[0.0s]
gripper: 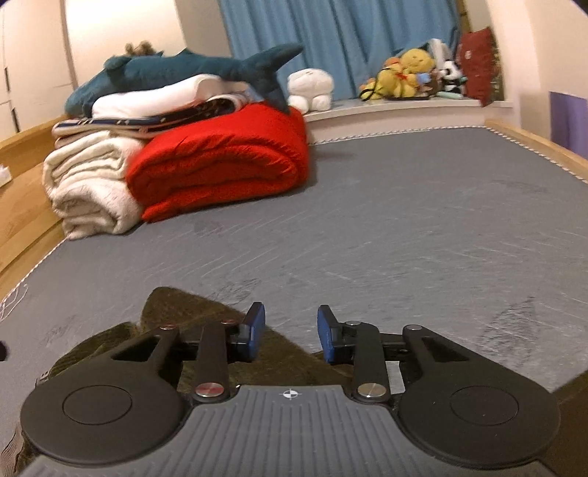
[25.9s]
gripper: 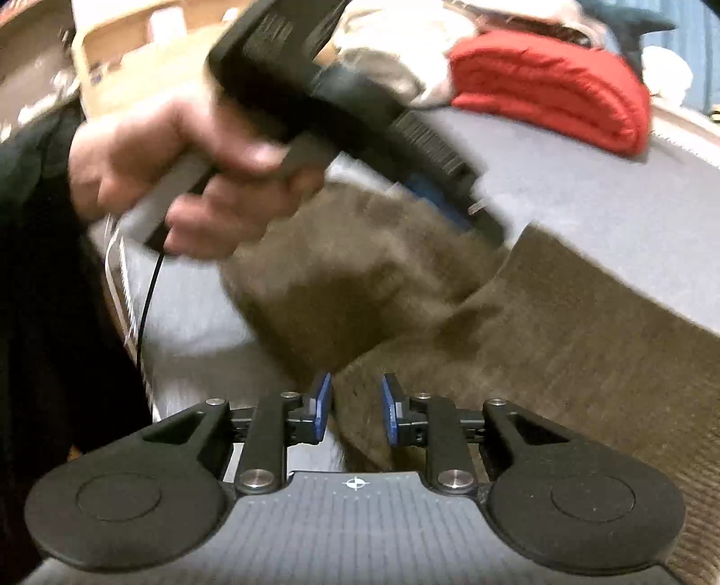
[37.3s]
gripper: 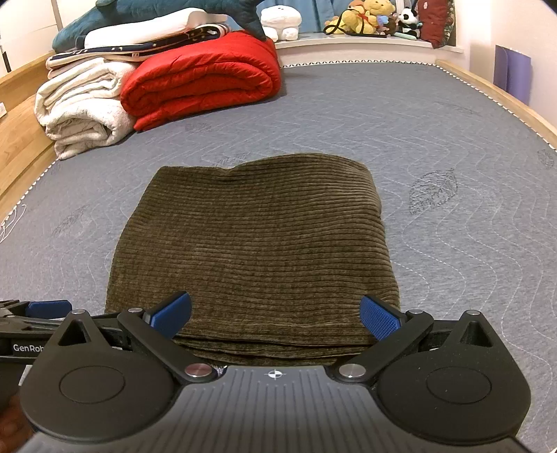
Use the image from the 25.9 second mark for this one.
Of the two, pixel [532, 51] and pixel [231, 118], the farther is pixel [532, 51].
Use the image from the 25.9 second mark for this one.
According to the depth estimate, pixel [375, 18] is 97.7 centimeters from the camera.
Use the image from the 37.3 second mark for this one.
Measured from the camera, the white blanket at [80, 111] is 83.5 centimeters away.
